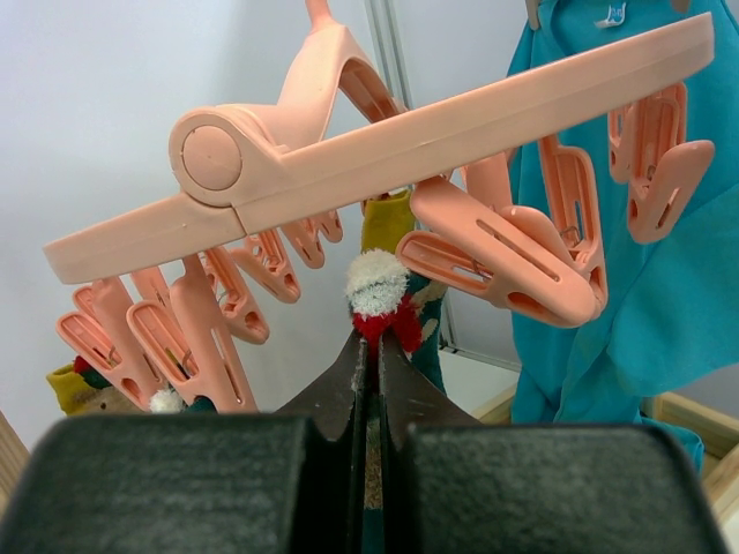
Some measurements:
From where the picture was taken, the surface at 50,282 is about 43.6 centimetres away.
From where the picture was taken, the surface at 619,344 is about 32.9 centimetres away.
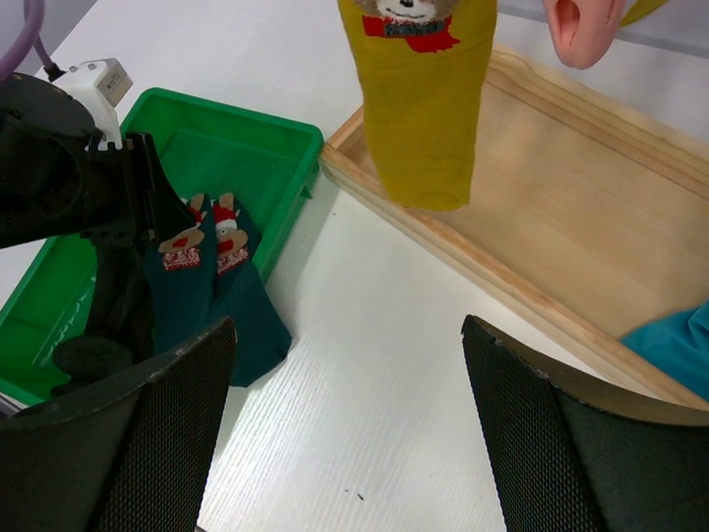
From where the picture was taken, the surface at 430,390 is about 42.1 centimetres away.
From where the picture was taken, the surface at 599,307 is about 42.2 centimetres away.
